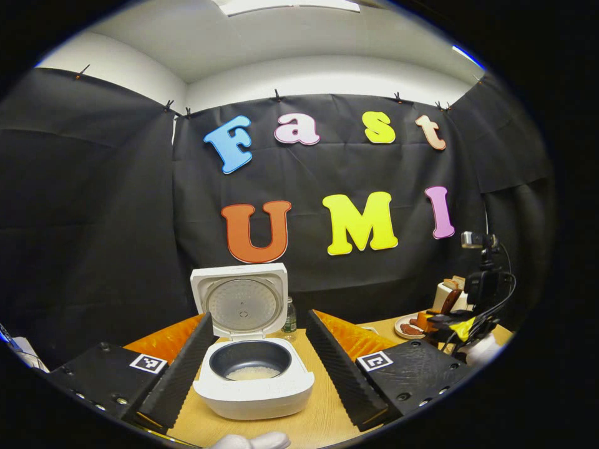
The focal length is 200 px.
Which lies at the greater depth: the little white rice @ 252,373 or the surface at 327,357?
the little white rice @ 252,373
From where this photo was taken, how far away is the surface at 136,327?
47.7 cm
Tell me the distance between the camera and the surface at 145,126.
61.4 cm
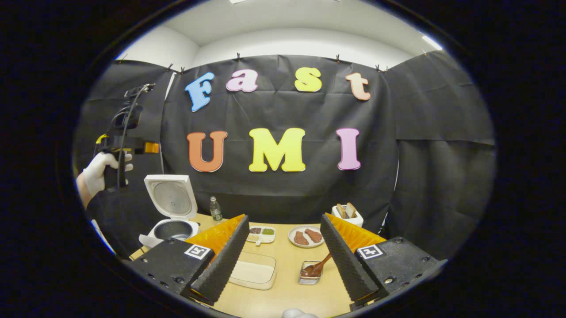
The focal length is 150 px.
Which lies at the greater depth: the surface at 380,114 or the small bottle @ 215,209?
the surface at 380,114
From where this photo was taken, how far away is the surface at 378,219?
85.7 cm
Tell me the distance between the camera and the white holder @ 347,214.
61.6 cm
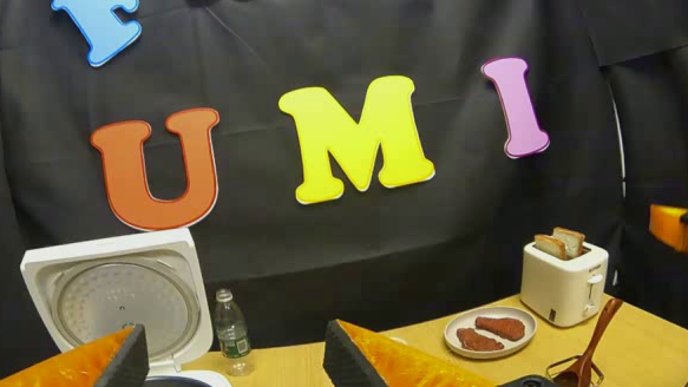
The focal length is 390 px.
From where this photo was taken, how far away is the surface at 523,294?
75.7 cm
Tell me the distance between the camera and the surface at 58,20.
65.9 cm
